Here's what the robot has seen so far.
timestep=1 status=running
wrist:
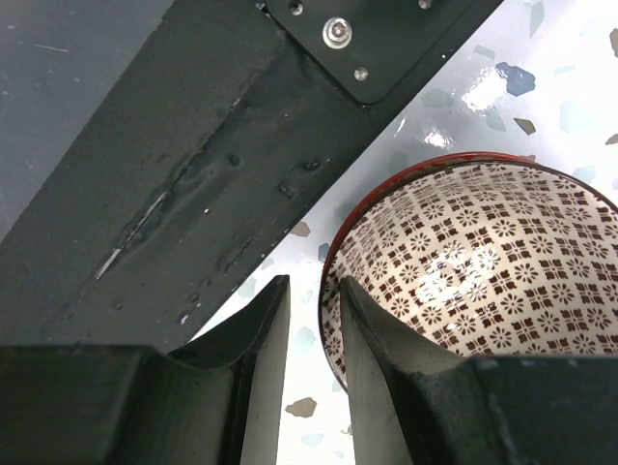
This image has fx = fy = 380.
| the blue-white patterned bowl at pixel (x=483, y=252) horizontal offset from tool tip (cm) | 7.9 right |
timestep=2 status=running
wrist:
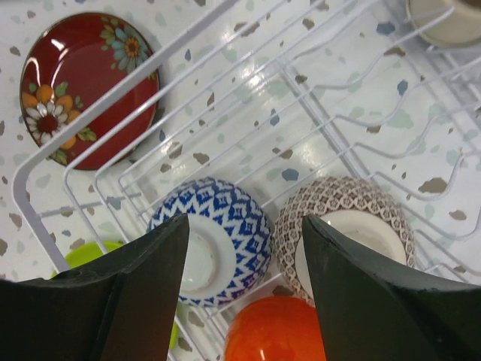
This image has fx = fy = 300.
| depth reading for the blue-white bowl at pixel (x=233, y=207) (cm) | 23.8 |
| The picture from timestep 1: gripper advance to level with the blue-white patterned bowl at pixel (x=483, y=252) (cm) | 2.6 |
